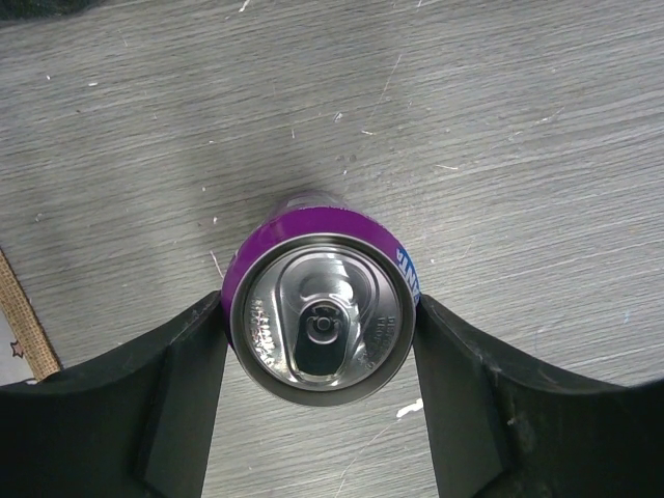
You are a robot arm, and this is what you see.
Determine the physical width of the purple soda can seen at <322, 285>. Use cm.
6
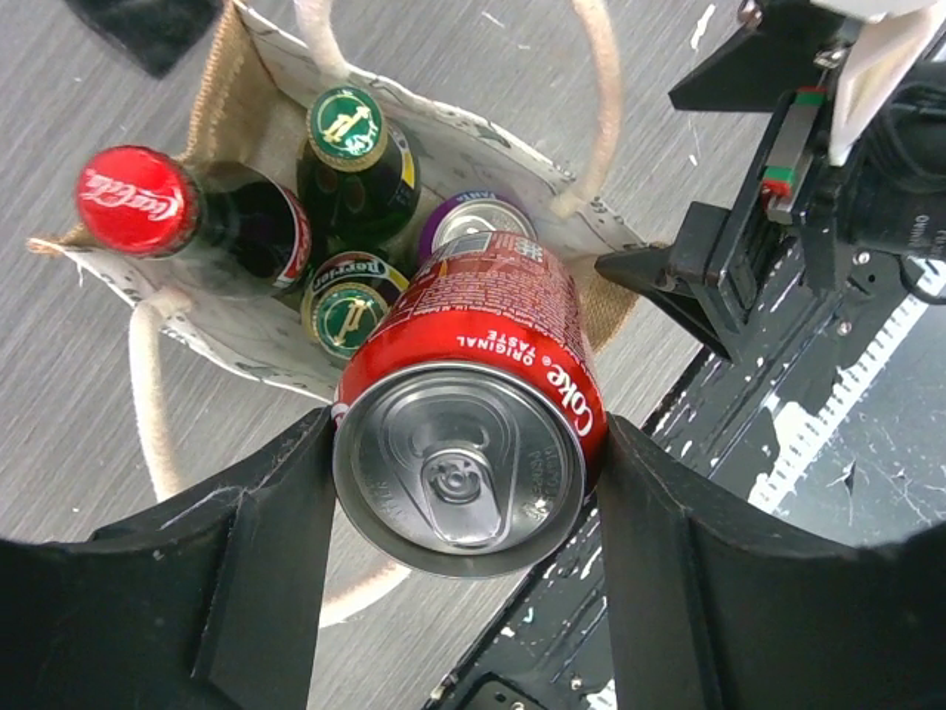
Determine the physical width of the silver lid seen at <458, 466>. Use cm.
5
